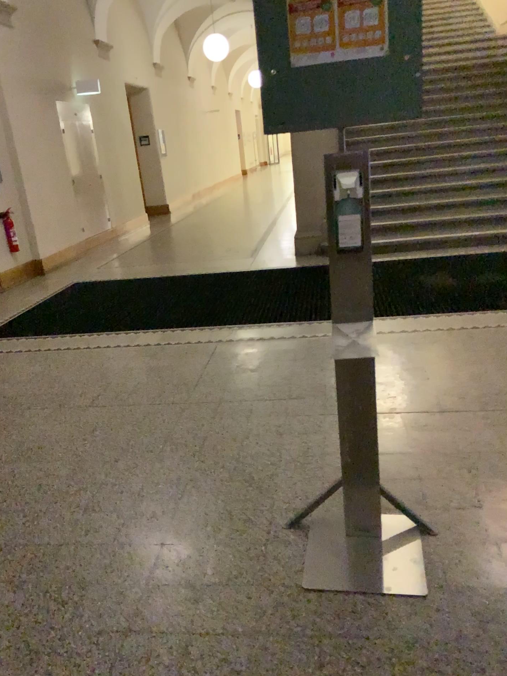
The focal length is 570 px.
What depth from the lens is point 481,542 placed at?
197cm

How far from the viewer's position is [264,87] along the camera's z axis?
177 centimetres

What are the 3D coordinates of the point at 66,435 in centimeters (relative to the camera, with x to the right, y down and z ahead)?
(-100, 52, 304)

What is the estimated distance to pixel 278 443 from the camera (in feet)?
9.07

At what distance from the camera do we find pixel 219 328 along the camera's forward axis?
457cm

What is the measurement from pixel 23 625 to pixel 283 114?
1.84 m

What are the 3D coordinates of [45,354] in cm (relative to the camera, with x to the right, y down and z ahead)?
(-159, 13, 433)

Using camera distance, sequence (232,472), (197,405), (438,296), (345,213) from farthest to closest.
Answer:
1. (438,296)
2. (197,405)
3. (232,472)
4. (345,213)

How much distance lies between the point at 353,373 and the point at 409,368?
1.69 meters

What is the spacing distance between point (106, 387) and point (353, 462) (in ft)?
6.74

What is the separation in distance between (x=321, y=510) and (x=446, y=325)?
2.25 metres

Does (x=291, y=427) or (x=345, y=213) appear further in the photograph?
(x=291, y=427)

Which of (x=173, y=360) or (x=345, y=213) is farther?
(x=173, y=360)

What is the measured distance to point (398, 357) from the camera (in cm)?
358

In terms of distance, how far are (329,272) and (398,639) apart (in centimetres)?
109

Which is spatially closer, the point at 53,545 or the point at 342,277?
the point at 342,277

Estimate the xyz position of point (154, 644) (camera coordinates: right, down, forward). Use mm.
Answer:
(-294, 915, 1708)

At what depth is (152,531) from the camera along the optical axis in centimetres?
221

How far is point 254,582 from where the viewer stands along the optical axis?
1904 mm

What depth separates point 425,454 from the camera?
2530 millimetres

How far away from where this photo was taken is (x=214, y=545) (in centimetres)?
210

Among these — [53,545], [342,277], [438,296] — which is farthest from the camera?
[438,296]

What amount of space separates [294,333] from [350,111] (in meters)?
2.58
